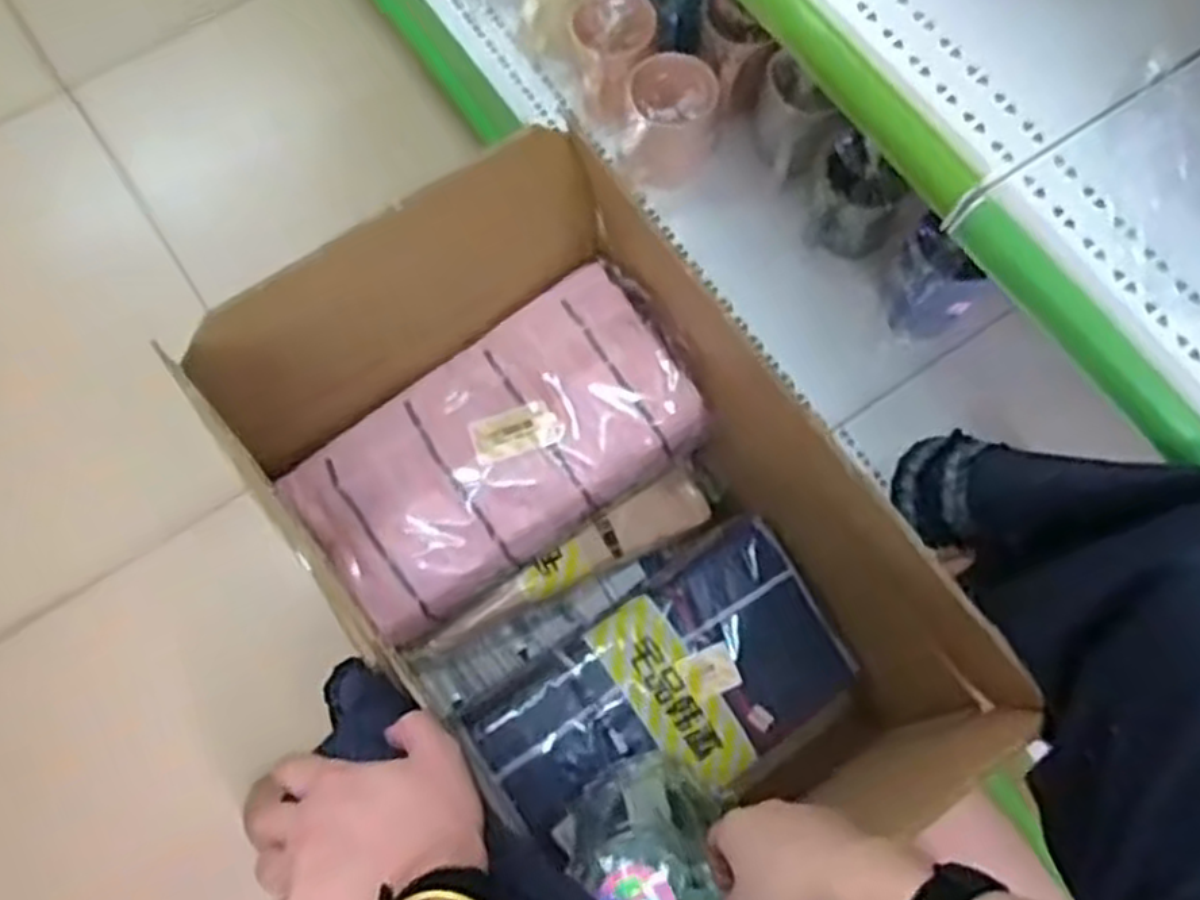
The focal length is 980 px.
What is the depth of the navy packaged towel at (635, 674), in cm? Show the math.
Endpoints: (505, 818), (808, 590)
Real span ≈ 34.0 cm
Span in the image = √((808 - 505)² + (818 - 590)²) = 379 px
Depth = focal length × real span / span in the image = 980 × 34.0 / 379 = 87.9 cm
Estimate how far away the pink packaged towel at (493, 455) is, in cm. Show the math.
Endpoints: (331, 569), (662, 338)
Real span ≈ 34.8 cm
Span in the image = √((662 - 331)² + (569 - 338)²) = 404 px
Depth = focal length × real span / span in the image = 980 × 34.8 / 404 = 84.4 cm
